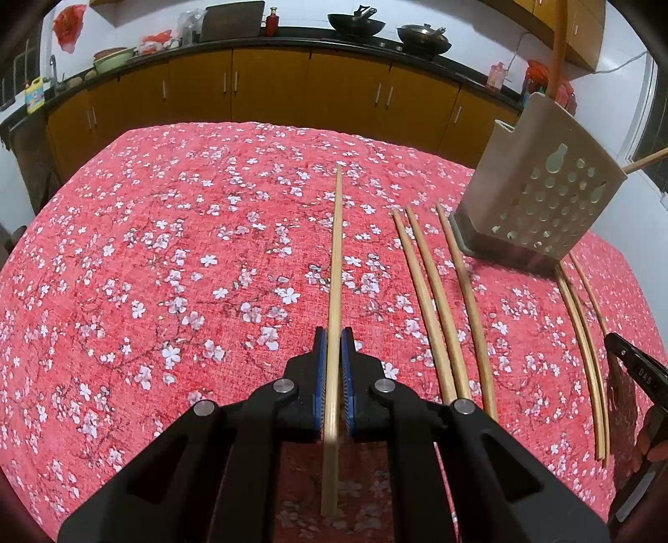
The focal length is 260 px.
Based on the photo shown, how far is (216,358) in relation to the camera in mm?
112

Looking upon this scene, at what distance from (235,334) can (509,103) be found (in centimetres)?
162.4

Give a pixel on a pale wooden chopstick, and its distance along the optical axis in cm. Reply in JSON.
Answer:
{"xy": [336, 259], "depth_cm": 15.9}

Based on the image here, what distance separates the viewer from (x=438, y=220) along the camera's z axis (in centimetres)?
21.7

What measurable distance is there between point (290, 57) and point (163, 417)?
1.316 metres

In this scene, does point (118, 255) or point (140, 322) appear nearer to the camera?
point (140, 322)

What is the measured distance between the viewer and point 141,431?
3.08 inches

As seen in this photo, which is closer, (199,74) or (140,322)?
(140,322)

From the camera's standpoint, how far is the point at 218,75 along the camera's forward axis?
89.6 cm

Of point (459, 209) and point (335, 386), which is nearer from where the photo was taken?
point (335, 386)

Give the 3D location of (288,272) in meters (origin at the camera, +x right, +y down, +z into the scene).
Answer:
(-0.027, 0.001, 0.153)

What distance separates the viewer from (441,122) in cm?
110.7

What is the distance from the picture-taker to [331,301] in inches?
5.39

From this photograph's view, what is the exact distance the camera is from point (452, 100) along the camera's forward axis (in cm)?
100.2

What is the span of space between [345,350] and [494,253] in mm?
169

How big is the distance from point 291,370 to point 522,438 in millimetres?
147

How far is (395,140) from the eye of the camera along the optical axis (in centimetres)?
121.7

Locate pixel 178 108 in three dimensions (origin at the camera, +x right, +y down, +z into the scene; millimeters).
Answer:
(-839, -880, 995)
